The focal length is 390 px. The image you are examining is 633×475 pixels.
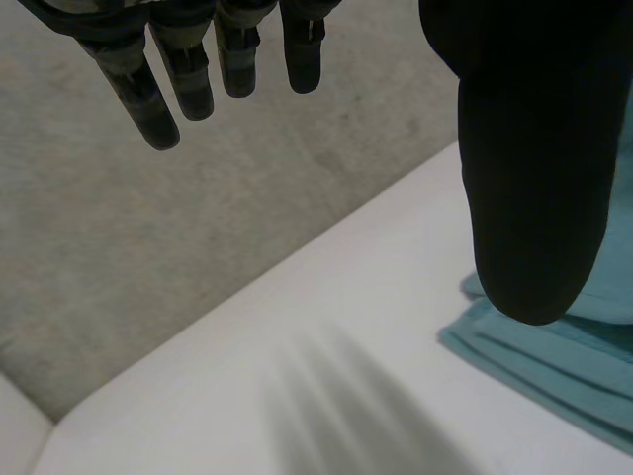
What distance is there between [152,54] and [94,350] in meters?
0.463

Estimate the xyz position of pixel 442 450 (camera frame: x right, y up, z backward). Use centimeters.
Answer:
(8.4, -14.2, -26.0)

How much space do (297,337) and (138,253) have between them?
1.018 ft

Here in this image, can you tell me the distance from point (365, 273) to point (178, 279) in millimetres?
315

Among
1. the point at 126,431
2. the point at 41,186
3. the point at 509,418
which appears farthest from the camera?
the point at 41,186

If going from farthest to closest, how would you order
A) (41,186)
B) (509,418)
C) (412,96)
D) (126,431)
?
1. (412,96)
2. (41,186)
3. (126,431)
4. (509,418)

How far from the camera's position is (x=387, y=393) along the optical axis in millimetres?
326

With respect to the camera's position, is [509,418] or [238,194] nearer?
[509,418]

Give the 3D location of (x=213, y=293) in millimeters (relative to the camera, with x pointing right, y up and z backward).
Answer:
(-176, -89, -653)

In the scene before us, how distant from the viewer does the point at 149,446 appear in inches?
16.34

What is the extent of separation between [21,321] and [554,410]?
0.672 m

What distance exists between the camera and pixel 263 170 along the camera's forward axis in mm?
652

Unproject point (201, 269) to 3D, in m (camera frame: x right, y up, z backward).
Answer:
(-0.192, -0.048, -0.642)

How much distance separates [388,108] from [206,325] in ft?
1.622

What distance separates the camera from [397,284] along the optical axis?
45.3 cm

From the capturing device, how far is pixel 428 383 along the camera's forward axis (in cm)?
31.3

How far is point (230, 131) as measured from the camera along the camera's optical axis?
2.056 feet

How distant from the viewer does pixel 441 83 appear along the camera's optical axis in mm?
739

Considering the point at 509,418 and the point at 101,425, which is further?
the point at 101,425

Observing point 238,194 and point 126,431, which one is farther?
point 238,194

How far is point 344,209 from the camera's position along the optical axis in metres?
0.709

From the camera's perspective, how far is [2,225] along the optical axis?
0.545 m

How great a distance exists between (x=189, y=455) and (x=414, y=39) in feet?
2.409
